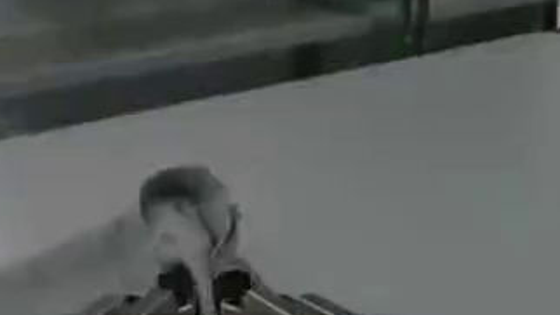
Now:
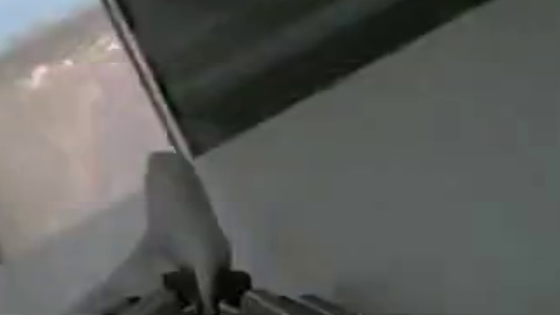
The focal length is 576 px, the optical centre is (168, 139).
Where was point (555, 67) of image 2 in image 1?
[236, 170]
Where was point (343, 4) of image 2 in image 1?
[162, 48]
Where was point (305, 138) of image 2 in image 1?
[15, 168]
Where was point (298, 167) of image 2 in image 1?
out of view
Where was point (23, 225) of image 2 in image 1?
out of view
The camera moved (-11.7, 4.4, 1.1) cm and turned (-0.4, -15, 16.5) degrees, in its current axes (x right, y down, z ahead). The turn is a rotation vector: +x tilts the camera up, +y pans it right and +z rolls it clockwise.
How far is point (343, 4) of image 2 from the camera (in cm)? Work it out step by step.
Match in image 1: (162, 48)
Lens distortion: small
With the camera's turn undone = (162, 48) rotated by (0.4, 15, -16.5) degrees = (286, 25)
Shift in x = 286 - 343 = -57 px
Pixels from centre = 286 - 168 = 118 px
Depth = (focal length * move right - pixels from centre * move ahead) / shift = (576 * (-11.7) - 118 * 1.1) / (-57) = (-6739.2 - 129.8) / (-57) = -6869 / (-57) = 120.5 cm
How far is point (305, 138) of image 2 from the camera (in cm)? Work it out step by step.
Match in image 1: (15, 168)
Lens distortion: small
With the camera's turn undone = (15, 168) rotated by (0.4, 15, -16.5) degrees = (181, 183)
Shift in x = 181 - 305 = -124 px
Pixels from centre = 181 - 168 = 13 px
Depth = (focal length * move right - pixels from centre * move ahead) / shift = (576 * (-11.7) - 13 * 1.1) / (-124) = (-6739.2 - 14.3) / (-124) = -6753.5 / (-124) = 54.5 cm
